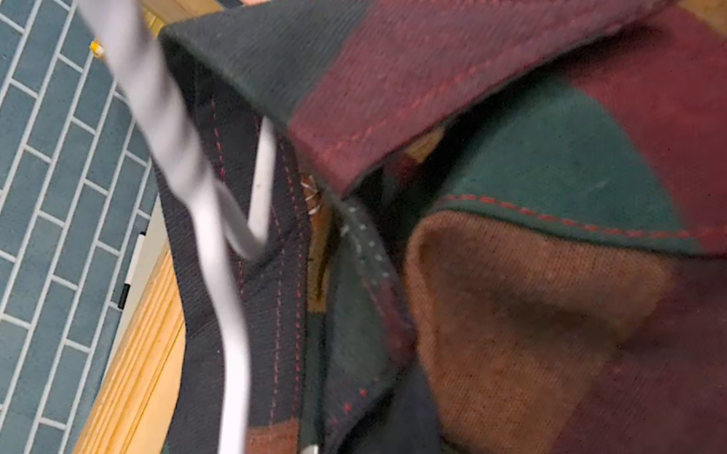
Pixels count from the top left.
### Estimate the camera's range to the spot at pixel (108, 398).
Relative to the camera, the spot at pixel (108, 398) sits at a depth of 519mm.

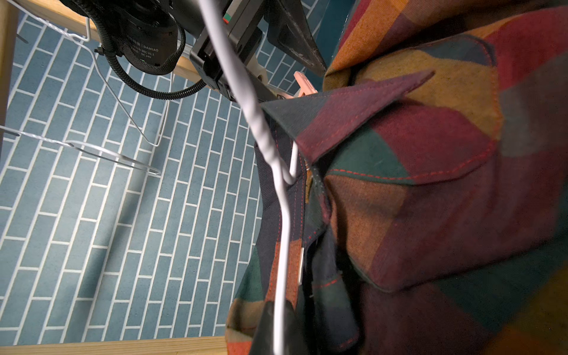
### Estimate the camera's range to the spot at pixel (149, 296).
Relative to the camera, the spot at pixel (149, 296) sits at a depth of 567mm.

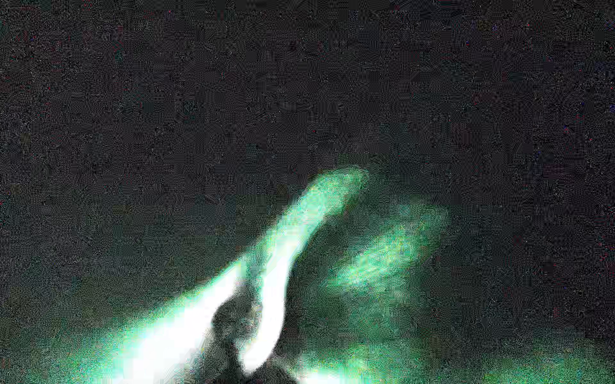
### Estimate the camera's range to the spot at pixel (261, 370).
Relative to the camera, the spot at pixel (261, 370) sits at a depth of 73mm.

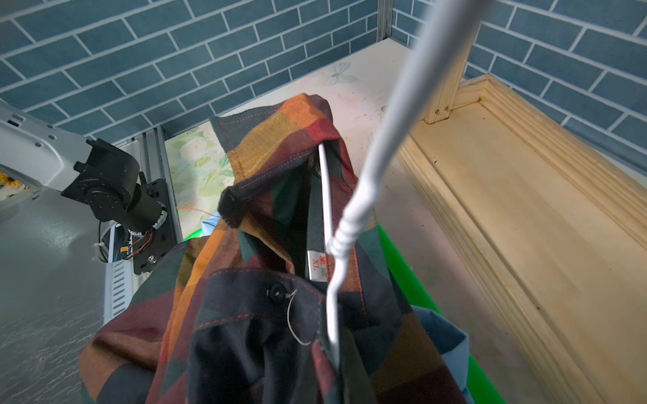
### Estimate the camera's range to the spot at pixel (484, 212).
Relative to the camera, the spot at pixel (484, 212) sits at a depth of 360mm.

